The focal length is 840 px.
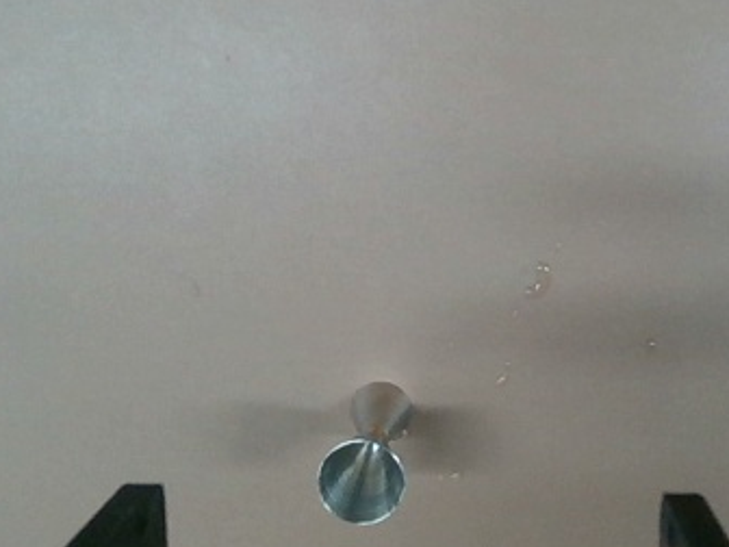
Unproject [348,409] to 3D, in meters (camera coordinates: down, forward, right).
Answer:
(0.091, 0.582, -0.010)

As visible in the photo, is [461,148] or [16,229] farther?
[16,229]

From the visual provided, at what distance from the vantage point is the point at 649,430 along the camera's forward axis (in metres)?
0.56

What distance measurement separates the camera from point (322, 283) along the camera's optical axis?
0.57 m

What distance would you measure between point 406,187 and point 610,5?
17.8cm

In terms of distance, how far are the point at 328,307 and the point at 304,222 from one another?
59mm

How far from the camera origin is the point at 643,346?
55.4cm

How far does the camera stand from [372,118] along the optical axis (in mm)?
546

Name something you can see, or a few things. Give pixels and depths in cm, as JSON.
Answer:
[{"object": "jigger", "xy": [363, 463], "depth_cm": 48.1}]

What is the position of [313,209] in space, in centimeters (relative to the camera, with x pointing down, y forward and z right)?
(-4.3, 56.0, -3.3)

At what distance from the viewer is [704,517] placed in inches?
5.48

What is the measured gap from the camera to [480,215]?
55.0 cm

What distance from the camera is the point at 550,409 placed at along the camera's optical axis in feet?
1.86

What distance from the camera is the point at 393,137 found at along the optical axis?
54.7 cm

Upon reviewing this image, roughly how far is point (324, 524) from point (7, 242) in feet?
0.93

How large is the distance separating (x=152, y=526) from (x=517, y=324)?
424 millimetres
